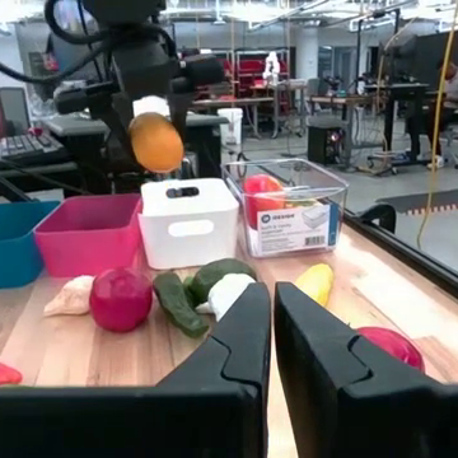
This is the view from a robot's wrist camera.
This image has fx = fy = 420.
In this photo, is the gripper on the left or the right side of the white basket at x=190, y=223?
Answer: Right
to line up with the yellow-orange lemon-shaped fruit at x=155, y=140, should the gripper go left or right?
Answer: Left
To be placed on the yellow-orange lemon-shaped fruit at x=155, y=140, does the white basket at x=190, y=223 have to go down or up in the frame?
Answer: Up
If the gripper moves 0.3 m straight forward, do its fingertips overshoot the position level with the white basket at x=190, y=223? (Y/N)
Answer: N
